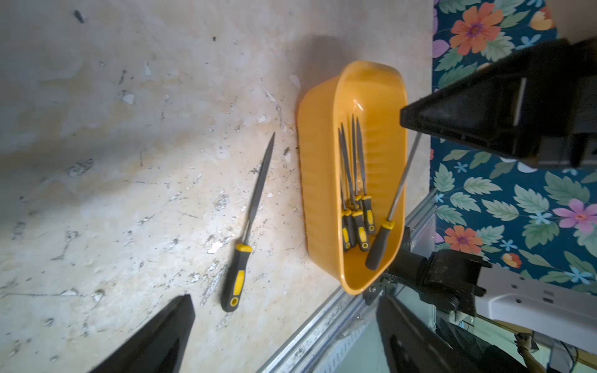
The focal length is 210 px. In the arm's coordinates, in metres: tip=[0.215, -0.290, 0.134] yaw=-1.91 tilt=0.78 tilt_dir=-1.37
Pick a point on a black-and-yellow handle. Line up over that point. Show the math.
Black-and-yellow handle: pixel (235, 280)
Spot straight below the gripper: (200, 235)
Offset right in the image: about 0.028 m
Offset up in the image: about -0.045 m
Image right, in the arm's axes = (cos(yaw), sin(yaw)) = (cos(-1.91), sin(-1.91)) = (-0.333, -0.943)
Image up, in the arm's axes = (-sin(yaw), cos(yaw)) = (0.943, -0.333)
Move = offset right * image right + offset up * image up = 0.028 * (-0.333, -0.943) + (-0.045) * (0.943, -0.333) = (-0.052, -0.011) m
Target = tip + move = (0.215, -0.290) + (-0.052, -0.011) = (0.163, -0.301) m
Length of the move = sqrt((-0.052)^2 + (-0.011)^2) = 0.053 m
Lined up already (within 0.02 m)? 0.053 >= 0.02, so no
